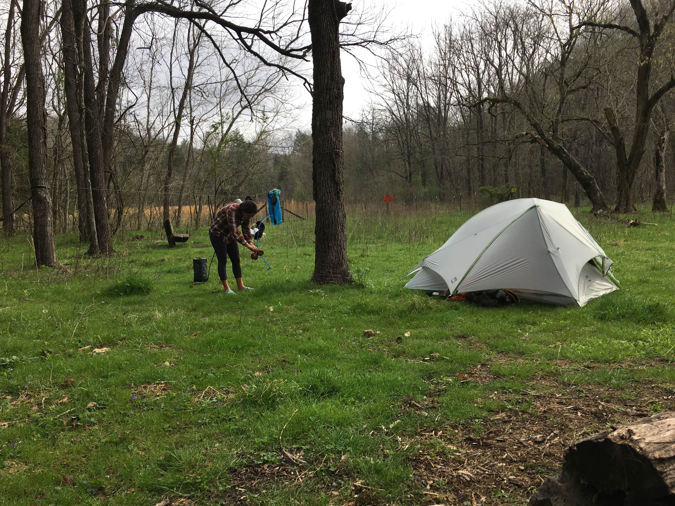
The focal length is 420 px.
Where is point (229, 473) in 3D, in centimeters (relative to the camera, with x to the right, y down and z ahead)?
(-68, 139, 265)

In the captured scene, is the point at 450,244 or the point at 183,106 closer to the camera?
the point at 450,244

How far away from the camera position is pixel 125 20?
453 inches

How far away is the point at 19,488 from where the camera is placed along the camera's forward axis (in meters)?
2.54

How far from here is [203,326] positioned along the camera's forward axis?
5539mm

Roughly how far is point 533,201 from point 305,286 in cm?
406

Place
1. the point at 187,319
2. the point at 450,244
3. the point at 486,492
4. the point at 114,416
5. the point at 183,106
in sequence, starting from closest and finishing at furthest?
the point at 486,492 < the point at 114,416 < the point at 187,319 < the point at 450,244 < the point at 183,106

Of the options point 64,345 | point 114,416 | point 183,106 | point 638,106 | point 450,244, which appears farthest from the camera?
point 183,106

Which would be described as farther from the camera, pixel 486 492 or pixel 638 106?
pixel 638 106

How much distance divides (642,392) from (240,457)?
10.8 feet

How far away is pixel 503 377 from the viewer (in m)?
3.94

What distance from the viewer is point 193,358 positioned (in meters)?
4.48

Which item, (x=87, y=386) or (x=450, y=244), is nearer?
(x=87, y=386)

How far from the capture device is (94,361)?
4344 millimetres

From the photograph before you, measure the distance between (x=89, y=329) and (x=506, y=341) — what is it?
5175 millimetres

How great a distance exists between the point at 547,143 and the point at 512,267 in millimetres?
12647

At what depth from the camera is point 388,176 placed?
3534cm

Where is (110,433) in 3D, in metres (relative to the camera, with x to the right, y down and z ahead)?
(-1.69, 1.35, 3.13)

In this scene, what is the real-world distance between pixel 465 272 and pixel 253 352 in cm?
357

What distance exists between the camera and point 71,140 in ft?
39.1

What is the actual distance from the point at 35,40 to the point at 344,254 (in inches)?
323

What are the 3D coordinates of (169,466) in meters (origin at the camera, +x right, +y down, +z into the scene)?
(-1.09, 1.39, 2.72)

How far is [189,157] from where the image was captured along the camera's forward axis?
2098 centimetres
